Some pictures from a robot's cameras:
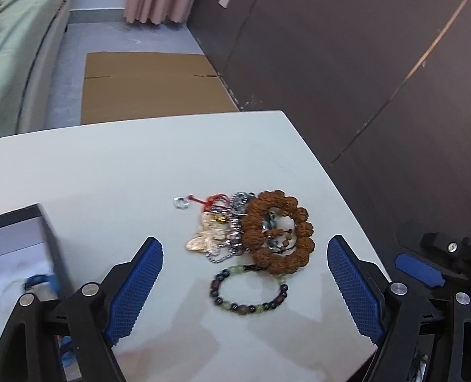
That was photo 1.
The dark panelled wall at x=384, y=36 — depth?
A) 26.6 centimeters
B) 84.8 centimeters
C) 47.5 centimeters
C)
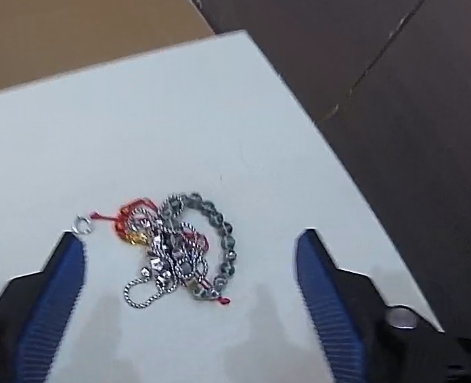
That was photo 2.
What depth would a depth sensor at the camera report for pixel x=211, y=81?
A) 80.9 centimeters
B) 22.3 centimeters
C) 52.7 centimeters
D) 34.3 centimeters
D)
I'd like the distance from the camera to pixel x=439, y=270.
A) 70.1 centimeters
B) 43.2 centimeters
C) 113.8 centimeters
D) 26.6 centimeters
A)
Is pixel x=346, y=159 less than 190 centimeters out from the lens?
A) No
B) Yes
B)
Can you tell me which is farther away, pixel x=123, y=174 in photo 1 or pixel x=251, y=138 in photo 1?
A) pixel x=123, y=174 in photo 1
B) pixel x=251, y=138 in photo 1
B)
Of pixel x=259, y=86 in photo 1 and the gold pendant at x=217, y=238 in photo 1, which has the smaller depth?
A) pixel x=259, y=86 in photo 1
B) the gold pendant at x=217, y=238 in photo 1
B)
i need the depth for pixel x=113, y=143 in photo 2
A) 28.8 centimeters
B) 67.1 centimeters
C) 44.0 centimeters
A)
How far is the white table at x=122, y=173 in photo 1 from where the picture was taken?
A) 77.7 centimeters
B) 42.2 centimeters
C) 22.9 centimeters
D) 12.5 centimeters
C)
